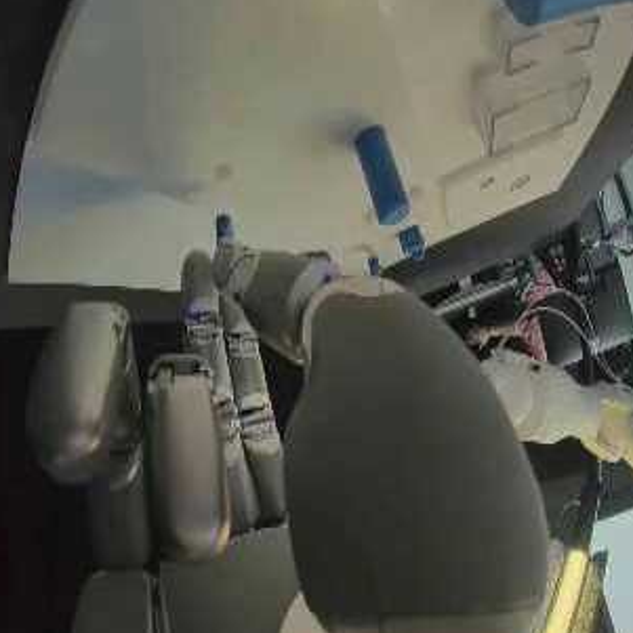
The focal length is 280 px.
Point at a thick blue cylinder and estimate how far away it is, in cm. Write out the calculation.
Pixel: (390, 200)
Edge pixels: (366, 128), (397, 222)
Apparent span = √((397 − 366)² + (222 − 128)²) = 99 px
Real span ≈ 4.2 cm
Distance from the camera = focal length × real span / apparent span = 280 × 4.2 / 99 = 11.9 cm
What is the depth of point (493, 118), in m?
0.109
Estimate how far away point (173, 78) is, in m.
0.073
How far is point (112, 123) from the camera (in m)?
0.076
